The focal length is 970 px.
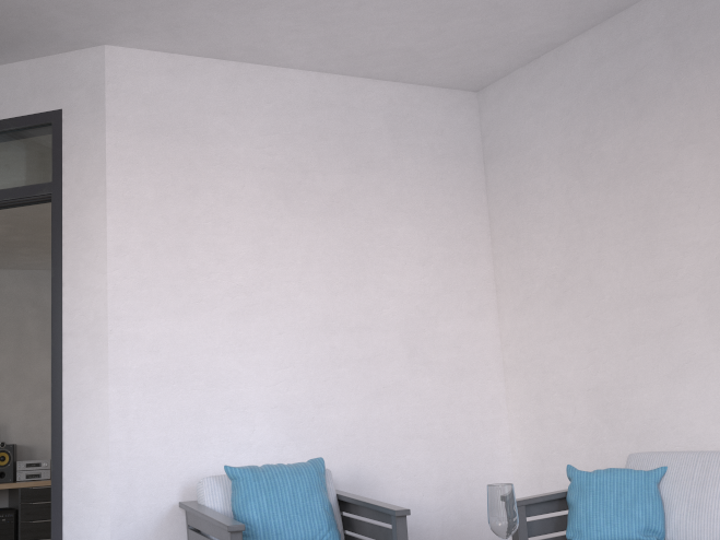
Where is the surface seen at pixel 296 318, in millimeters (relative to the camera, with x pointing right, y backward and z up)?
(-331, -5049, -252)

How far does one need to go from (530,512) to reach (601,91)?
2.13 m

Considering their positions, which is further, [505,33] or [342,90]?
[342,90]

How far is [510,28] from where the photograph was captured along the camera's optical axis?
4.97m

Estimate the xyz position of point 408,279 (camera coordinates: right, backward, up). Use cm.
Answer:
(27, -543, -5)

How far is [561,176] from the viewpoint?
17.2ft

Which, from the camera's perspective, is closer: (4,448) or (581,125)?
(581,125)

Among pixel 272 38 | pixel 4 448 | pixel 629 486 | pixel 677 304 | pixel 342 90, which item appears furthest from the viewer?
pixel 4 448

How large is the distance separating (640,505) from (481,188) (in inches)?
87.8

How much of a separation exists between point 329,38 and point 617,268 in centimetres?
185

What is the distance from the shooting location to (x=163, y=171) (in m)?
4.83

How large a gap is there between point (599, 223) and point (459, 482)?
159 centimetres

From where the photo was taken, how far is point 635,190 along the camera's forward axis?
188 inches

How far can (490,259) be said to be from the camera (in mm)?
5730

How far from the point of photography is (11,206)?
4895mm

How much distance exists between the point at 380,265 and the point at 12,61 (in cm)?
223

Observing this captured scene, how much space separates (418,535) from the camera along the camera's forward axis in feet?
17.0

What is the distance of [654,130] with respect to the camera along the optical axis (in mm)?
4659

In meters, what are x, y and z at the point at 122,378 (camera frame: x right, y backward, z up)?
(-1.12, -4.55, -0.51)

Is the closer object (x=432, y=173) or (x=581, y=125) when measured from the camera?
(x=581, y=125)

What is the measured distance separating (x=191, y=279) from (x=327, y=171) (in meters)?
1.01

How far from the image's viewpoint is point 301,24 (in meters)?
4.72

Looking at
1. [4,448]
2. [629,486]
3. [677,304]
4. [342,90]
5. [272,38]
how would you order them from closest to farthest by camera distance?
[629,486] < [677,304] < [272,38] < [342,90] < [4,448]
